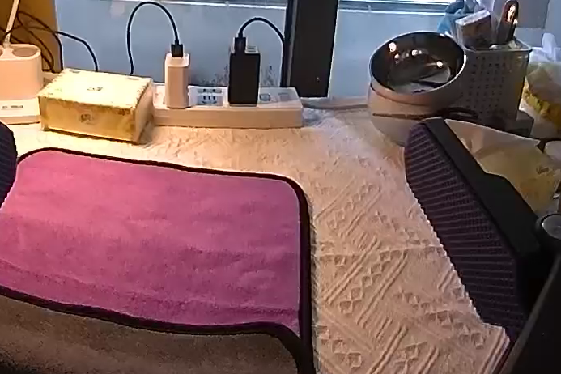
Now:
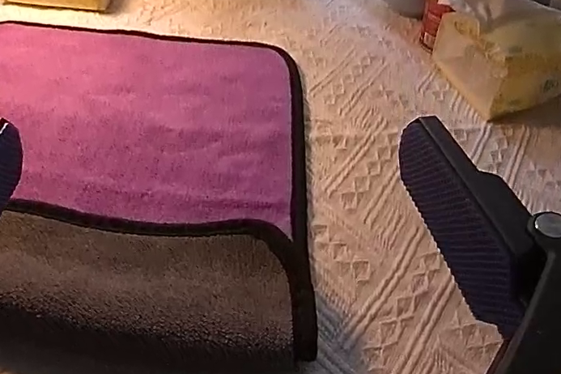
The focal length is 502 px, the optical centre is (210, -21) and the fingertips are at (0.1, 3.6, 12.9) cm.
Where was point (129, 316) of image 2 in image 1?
out of view
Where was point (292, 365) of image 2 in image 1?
out of view
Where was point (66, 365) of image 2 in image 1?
out of view
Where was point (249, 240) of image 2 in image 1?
[266, 338]
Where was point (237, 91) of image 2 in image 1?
[254, 218]
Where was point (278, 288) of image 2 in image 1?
[288, 372]
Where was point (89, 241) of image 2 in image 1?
[139, 339]
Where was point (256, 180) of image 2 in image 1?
[270, 292]
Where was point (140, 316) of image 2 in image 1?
out of view
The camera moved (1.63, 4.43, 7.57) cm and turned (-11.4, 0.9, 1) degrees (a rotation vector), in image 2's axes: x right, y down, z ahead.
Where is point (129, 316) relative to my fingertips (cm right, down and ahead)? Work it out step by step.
In image 1: out of view, so can't triangulate
Depth ≈ 17.7 cm
Right of the camera ≈ -3.5 cm
Down from the camera ≈ 14.4 cm
From the fingertips = (right, down, depth) - fingertips = (-3.5, 14.4, 17.7) - (0.1, 3.6, 12.9) = (-3.6, 10.8, 4.8) cm
If I closed now, would that point be between the fingertips? no
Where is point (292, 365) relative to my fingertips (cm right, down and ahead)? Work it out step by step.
In image 1: out of view, so can't triangulate
Depth ≈ 16.5 cm
Right of the camera ≈ 3.5 cm
Down from the camera ≈ 16.5 cm
From the fingertips = (right, down, depth) - fingertips = (3.5, 16.5, 16.5) - (0.1, 3.6, 12.9) = (3.4, 12.9, 3.6) cm
If I closed now, would that point be between the fingertips? no
